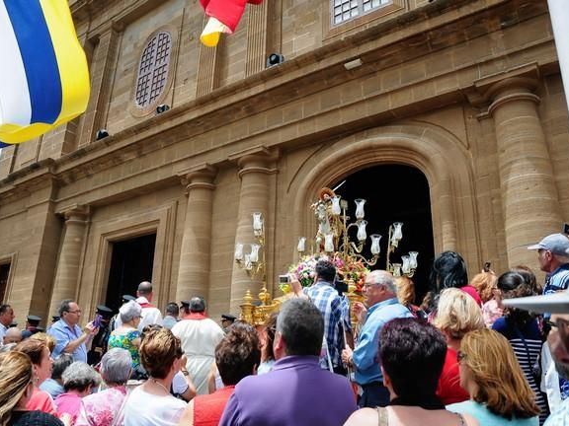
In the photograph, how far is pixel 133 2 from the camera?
17.2m

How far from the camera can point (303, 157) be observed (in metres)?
10.7

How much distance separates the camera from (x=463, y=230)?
324 inches

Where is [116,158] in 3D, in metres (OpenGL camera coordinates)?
(-5.10, 1.66, -14.09)

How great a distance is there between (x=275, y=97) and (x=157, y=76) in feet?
21.2

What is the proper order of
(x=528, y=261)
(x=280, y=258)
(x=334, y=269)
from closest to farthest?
(x=334, y=269), (x=528, y=261), (x=280, y=258)

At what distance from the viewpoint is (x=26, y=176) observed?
16459 millimetres

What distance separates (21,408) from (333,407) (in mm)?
1547

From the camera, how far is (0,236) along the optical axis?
17455 millimetres

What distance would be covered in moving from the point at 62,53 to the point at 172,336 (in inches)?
271

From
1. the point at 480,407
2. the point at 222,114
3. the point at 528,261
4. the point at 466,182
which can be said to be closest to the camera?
the point at 480,407

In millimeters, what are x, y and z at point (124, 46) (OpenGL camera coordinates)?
(-6018, 6279, -17561)

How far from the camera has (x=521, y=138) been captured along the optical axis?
7.71m

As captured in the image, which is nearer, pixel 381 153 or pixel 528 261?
pixel 528 261

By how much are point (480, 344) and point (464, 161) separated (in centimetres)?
685

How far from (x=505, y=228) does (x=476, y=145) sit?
5.80 feet

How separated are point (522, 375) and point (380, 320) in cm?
122

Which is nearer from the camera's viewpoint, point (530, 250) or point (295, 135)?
point (530, 250)

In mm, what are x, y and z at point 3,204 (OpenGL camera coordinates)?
(-10706, 320, -17768)

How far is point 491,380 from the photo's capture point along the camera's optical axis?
7.46 ft

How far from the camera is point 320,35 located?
1181 cm

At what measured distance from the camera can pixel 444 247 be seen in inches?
322

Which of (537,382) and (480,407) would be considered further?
(537,382)
